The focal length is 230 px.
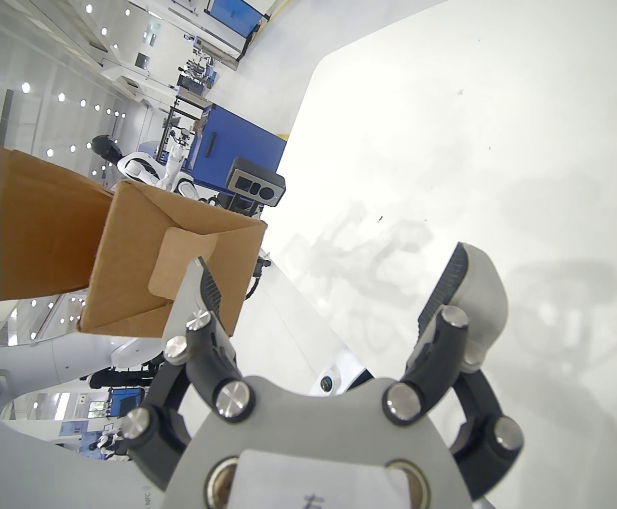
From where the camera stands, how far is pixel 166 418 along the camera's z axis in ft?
0.220

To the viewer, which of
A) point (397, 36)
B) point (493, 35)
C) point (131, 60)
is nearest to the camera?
point (493, 35)

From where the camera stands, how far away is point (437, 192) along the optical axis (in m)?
0.313

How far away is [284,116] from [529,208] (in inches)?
105.57

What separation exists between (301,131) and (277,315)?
136.6 centimetres

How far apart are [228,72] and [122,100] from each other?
2.427m

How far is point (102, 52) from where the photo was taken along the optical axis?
13.955ft

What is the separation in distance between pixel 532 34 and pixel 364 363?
0.488 metres

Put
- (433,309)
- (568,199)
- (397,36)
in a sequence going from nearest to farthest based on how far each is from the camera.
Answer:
(433,309) → (568,199) → (397,36)

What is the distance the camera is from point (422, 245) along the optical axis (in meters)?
0.313

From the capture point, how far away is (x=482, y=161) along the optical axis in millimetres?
277

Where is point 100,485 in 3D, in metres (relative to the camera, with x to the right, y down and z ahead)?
(-0.281, 0.311, 0.261)

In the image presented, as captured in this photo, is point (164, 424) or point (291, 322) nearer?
point (164, 424)

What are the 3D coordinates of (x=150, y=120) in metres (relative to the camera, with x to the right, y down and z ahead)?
(-3.643, -2.856, 4.946)

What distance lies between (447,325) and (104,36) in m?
7.210

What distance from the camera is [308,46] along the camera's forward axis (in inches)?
96.55

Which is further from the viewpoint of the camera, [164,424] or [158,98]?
[158,98]

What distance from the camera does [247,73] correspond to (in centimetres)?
421.0

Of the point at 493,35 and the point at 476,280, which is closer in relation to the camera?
the point at 476,280

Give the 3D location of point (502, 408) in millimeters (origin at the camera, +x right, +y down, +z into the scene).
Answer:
(182, 154, 213)

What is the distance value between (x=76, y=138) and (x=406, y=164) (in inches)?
272.74

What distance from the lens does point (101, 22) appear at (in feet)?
12.877

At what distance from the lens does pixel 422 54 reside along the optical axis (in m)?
0.386
